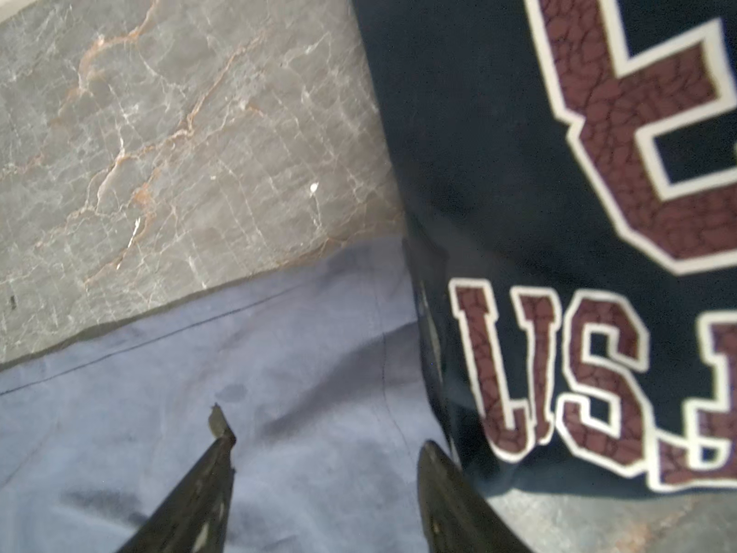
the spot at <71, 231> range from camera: 6.7 inches
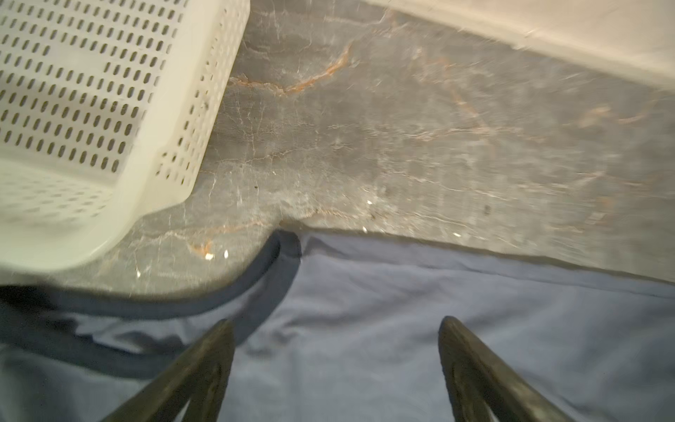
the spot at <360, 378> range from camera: 7.8 inches
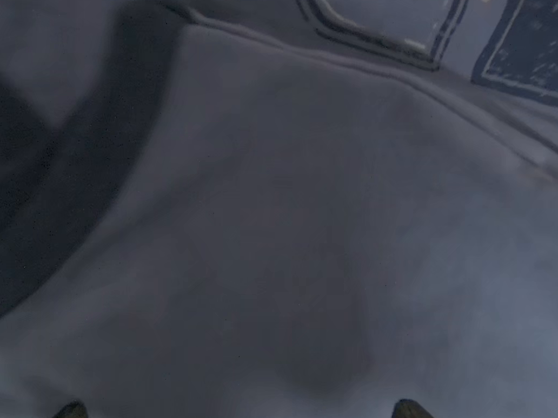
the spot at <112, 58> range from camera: 4.1 inches
